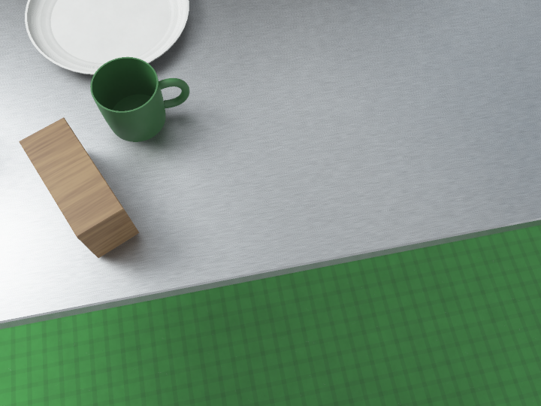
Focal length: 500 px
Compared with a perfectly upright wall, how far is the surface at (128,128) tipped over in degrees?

2

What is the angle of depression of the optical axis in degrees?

67

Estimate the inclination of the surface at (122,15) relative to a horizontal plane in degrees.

0

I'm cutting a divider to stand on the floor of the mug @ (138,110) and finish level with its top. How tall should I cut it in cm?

7

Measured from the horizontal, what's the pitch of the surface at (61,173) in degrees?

0

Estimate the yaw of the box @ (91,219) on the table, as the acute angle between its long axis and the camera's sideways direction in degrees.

54

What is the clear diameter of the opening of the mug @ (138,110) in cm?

7

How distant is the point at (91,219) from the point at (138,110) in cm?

14

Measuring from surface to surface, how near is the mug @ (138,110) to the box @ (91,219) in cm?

4

